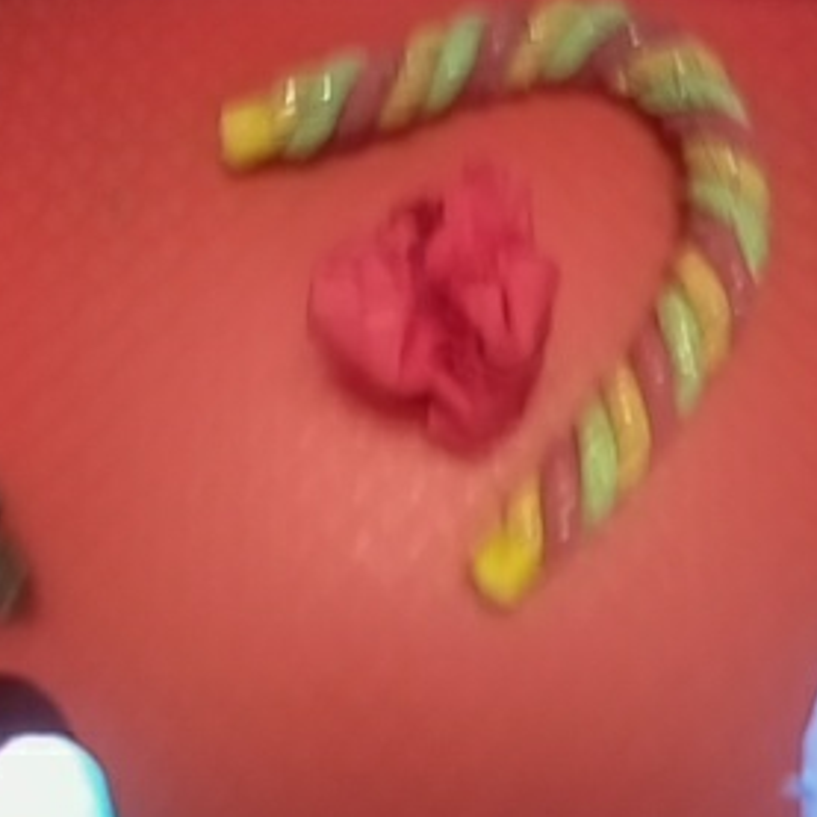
Input: The red paper: how wide? In cm, please. No need to be exact.
Output: Around 4 cm.
